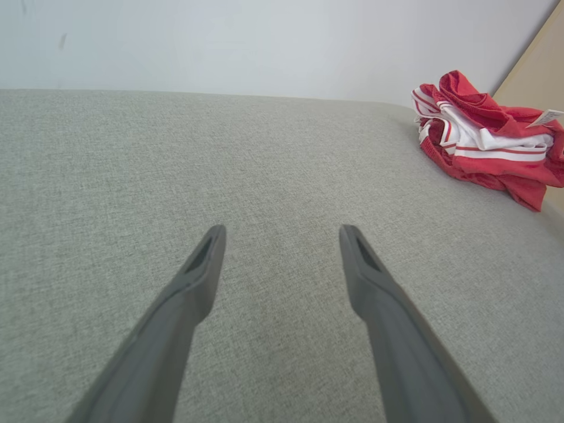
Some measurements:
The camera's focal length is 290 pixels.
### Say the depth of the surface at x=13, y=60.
321 millimetres

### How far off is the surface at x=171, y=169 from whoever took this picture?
204 millimetres

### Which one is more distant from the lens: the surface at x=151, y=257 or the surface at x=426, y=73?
the surface at x=426, y=73

